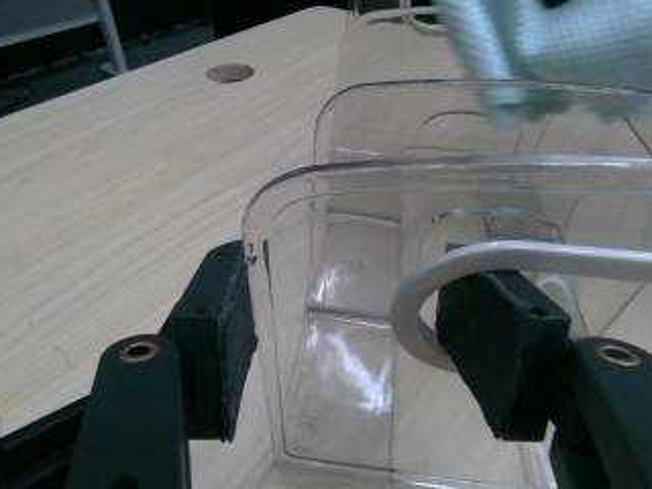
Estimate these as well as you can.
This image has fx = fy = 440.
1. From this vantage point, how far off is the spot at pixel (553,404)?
7.4 centimeters.
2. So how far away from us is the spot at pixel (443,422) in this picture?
19.3 centimeters.
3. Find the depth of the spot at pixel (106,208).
29.2 centimeters.
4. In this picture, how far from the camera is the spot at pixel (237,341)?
8.2 centimeters.
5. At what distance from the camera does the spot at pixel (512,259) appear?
8.7 centimeters.
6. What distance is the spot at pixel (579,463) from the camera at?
6.6 centimeters.
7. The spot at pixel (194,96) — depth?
41.3 centimeters.
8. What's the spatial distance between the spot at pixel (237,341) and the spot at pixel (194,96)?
38.3 centimeters.
